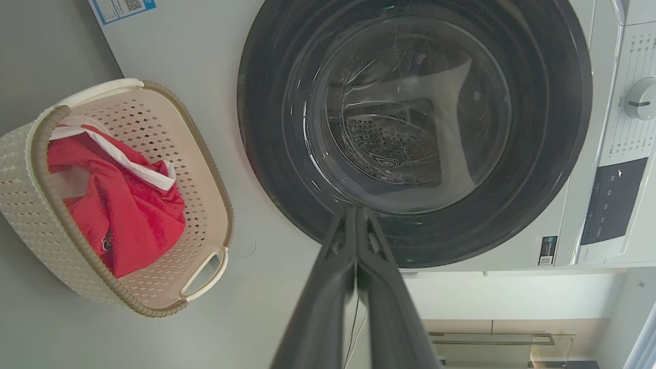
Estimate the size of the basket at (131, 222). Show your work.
Actual size ~ 28.0 cm
Endpoints: (58, 103), (183, 308)
Size in pixels = sqrt((183 - 58)**2 + (308 - 103)**2) = 240 px
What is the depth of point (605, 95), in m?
0.39
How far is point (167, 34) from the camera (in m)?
0.42
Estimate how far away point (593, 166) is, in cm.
43.8
